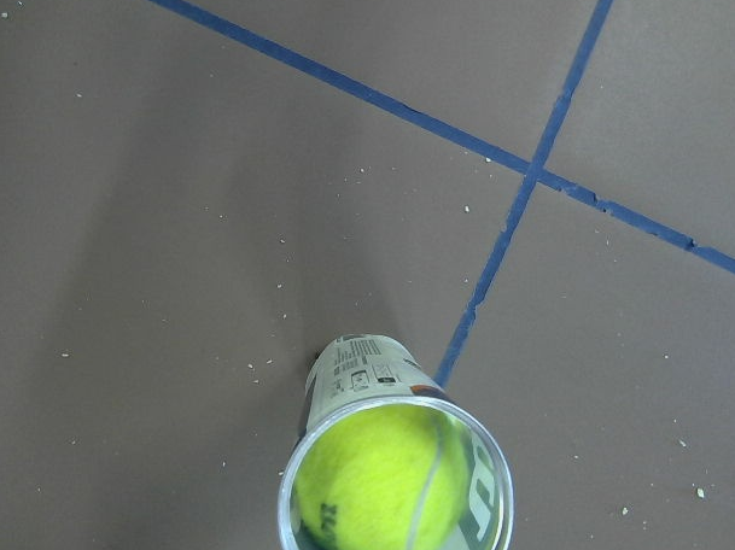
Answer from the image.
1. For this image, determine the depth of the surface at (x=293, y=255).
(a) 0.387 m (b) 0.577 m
a
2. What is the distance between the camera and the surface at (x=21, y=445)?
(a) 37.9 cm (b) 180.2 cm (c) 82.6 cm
a
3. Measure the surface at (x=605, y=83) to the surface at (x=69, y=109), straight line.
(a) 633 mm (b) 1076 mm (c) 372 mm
c
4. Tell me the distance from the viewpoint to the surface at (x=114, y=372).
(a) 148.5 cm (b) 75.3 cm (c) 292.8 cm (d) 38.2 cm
d
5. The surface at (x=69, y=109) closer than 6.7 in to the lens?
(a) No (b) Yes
a
